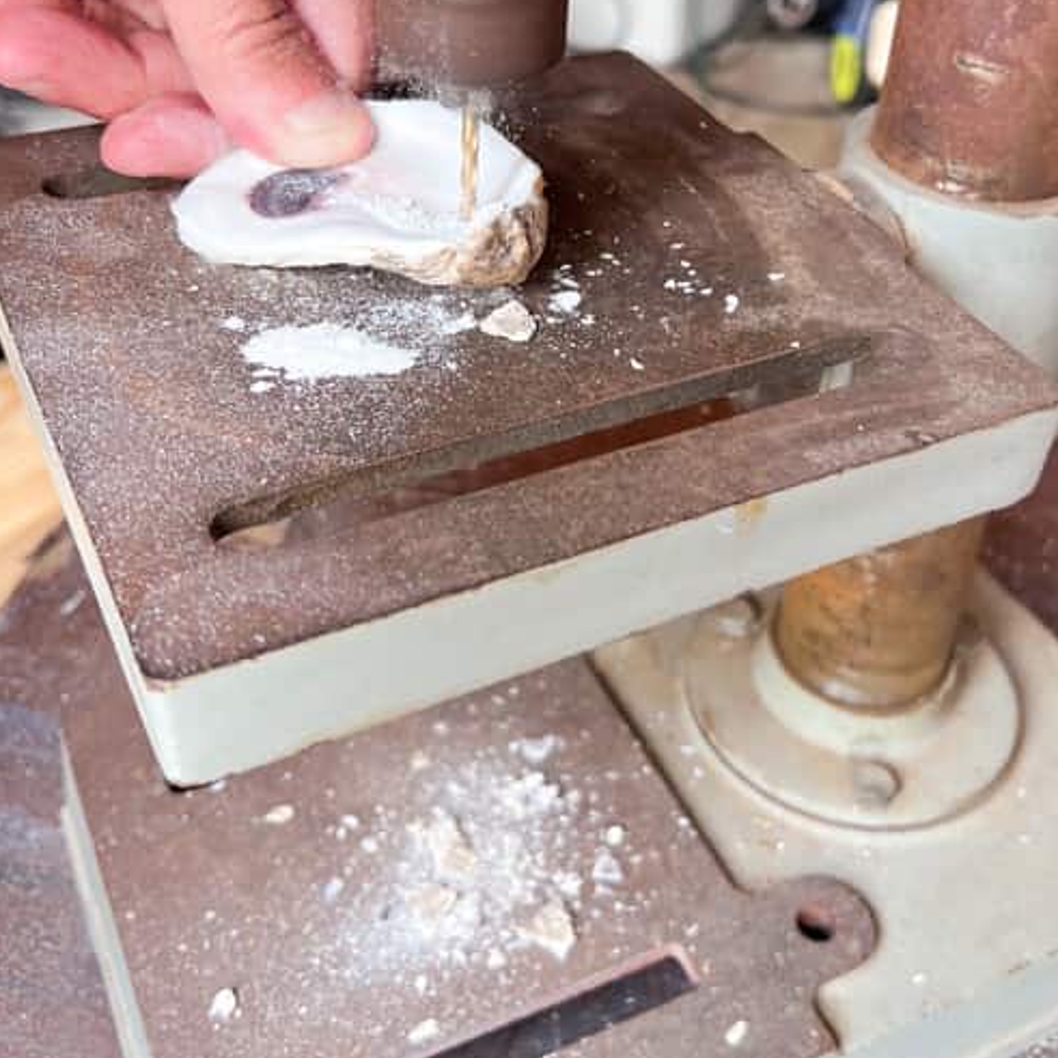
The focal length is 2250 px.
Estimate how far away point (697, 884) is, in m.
0.464
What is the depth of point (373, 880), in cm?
46.3
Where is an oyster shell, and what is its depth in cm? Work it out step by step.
Pixel: (380, 205)
Opposite edges: (177, 210), (548, 205)
Apparent size = √((548 − 177)² + (210 − 205)²) = 371 px
Real size ≈ 7.3 cm
Distance from the camera = focal length × real size / apparent size = 2250 × 7.3 / 371 = 44.3 cm
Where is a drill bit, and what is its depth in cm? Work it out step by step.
Pixel: (468, 164)
Opposite edges: (466, 220), (468, 104)
Apparent size = √((468 − 466)² + (220 − 104)²) = 116 px
Real size ≈ 2.3 cm
Distance from the camera = focal length × real size / apparent size = 2250 × 2.3 / 116 = 44.6 cm
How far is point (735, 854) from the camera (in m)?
0.476
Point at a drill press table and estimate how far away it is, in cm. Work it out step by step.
Pixel: (485, 442)
Opposite edges: (54, 460), (1028, 365)
Apparent size = √((1028 − 54)² + (460 − 365)²) = 979 px
Real size ≈ 17.6 cm
Distance from the camera = focal length × real size / apparent size = 2250 × 17.6 / 979 = 40.4 cm
